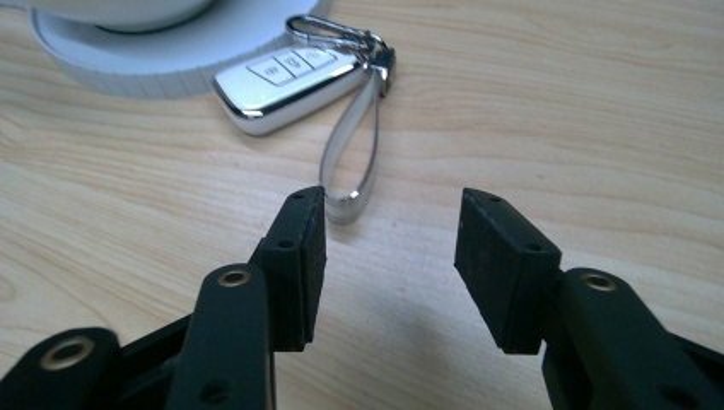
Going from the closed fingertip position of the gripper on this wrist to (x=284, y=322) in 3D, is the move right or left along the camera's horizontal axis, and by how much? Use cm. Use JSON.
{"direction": "left", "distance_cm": 2.5}

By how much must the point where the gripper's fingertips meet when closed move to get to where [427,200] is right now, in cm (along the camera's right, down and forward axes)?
(1.9, -0.8, 4.1)

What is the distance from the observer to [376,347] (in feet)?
0.408

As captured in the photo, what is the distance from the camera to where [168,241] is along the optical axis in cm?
14.4

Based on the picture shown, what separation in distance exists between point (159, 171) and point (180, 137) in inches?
0.78

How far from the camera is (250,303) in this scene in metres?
0.064

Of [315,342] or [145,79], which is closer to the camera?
[315,342]

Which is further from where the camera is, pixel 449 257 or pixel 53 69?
pixel 53 69

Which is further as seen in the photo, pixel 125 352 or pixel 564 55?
pixel 564 55

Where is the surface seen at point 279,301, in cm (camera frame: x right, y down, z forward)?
(-1.7, 2.0, 7.6)

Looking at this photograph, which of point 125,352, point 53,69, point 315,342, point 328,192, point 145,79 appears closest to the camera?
point 125,352

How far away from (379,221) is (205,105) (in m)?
0.106

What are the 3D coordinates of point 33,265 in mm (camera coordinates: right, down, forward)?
(-124, 23, 140)

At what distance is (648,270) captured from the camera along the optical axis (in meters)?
0.138

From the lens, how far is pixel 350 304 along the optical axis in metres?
0.132

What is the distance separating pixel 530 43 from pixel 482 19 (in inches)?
1.26

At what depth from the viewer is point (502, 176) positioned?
0.159 meters

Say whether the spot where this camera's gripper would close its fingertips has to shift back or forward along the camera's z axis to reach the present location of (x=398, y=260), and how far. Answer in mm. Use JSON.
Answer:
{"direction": "forward", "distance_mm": 28}

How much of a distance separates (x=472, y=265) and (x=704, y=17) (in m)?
0.243

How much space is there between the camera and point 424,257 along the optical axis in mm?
141

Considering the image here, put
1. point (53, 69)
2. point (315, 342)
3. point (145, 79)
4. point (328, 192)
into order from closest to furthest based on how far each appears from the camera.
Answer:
point (315, 342), point (328, 192), point (145, 79), point (53, 69)

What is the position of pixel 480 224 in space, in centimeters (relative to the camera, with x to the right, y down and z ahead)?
(2.9, 0.5, 9.0)

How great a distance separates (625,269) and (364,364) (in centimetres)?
10.4

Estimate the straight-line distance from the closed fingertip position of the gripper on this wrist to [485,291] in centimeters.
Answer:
3.5

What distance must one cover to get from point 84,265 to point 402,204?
0.124 m

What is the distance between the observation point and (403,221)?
14.9 centimetres

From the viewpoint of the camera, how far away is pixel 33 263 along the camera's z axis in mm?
140
